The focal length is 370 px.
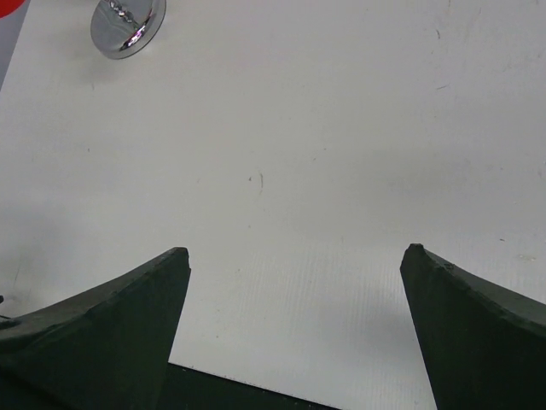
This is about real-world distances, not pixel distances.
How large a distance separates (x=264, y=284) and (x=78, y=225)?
12.81 inches

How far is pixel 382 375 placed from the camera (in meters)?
0.349

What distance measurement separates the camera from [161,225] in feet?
1.664

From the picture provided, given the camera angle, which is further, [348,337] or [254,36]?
[254,36]

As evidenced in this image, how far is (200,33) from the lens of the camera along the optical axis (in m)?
0.569

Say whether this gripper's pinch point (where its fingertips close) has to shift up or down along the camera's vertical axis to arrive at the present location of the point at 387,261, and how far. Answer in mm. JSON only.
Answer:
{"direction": "down", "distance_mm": 40}

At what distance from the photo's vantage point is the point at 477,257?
339 millimetres

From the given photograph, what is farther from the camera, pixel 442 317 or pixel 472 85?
pixel 472 85

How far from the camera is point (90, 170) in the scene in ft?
1.950

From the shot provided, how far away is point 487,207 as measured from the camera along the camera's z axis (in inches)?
13.61

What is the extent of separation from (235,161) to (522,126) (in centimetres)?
32.7

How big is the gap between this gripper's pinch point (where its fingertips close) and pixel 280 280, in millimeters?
276

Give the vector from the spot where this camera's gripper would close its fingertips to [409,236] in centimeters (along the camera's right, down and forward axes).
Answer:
(13.1, 1.3, 22.1)

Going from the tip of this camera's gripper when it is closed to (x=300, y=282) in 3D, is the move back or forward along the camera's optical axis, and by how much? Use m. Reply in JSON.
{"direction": "forward", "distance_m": 0.258}

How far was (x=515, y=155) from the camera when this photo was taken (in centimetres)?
34.6

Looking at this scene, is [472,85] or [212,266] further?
[212,266]

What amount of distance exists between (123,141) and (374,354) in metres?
0.467

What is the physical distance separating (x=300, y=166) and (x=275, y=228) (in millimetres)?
80

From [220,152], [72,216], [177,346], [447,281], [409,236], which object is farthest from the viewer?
[72,216]

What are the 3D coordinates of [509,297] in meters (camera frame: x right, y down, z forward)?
(0.059, 0.023, 0.088)

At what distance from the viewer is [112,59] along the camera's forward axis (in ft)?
2.104

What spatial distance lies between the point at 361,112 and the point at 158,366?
37.4 centimetres

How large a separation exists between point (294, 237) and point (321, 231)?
3.2 cm

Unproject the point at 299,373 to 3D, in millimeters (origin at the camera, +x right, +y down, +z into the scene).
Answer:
(28, 177, 382)

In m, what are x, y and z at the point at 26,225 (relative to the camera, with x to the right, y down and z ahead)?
(-0.400, 0.033, 0.624)

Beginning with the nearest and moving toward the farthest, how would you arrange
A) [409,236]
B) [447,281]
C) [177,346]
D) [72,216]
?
[447,281] → [409,236] → [177,346] → [72,216]

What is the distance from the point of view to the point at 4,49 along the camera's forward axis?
79.9 centimetres
